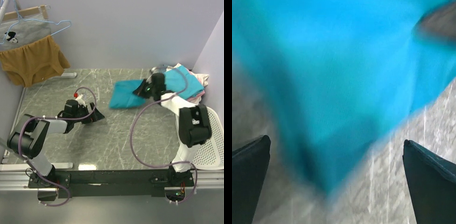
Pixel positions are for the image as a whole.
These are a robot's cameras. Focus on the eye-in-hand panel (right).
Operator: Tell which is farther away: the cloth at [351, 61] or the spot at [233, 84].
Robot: the cloth at [351, 61]
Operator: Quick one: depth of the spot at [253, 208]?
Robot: approximately 12.4 centimeters
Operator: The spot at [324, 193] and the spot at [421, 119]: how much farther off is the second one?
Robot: approximately 10.8 centimeters
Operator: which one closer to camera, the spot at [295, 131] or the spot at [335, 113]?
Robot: the spot at [295, 131]
